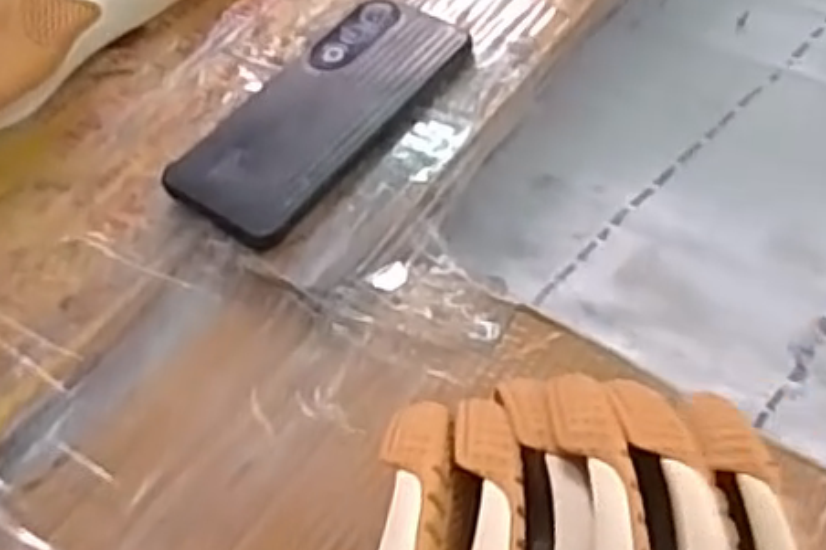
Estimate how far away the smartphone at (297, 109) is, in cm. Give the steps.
Opposite edges: (209, 219), (419, 9)
Physical span across the view ~ 15.7 cm
Apparent span = sqrt((419 - 209)**2 + (219 - 9)**2) = 297 px
Focal length ~ 1110 px
Distance from the camera = focal length * physical span / apparent span = 1110 * 15.7 / 297 = 58.7 cm
